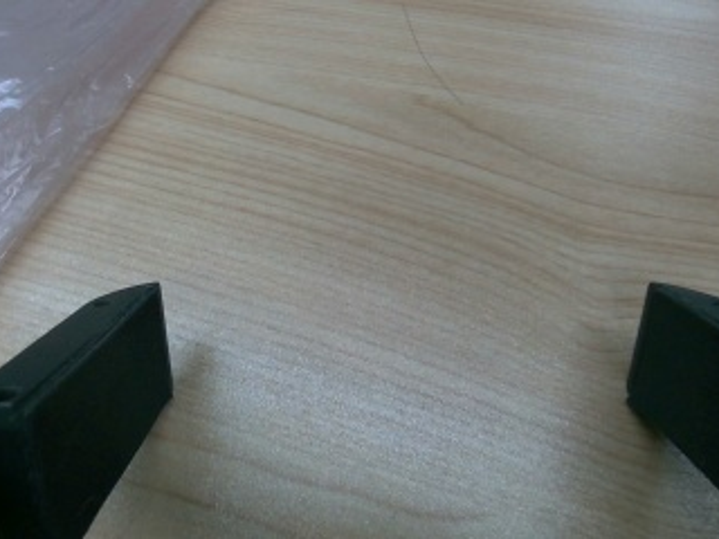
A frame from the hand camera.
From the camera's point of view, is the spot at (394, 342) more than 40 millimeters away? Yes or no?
yes

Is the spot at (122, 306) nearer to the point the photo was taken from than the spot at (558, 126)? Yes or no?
yes

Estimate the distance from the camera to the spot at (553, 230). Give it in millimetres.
114

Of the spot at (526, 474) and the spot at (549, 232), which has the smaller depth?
spot at (526, 474)

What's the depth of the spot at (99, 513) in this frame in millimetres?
86

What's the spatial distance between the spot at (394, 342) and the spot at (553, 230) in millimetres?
47

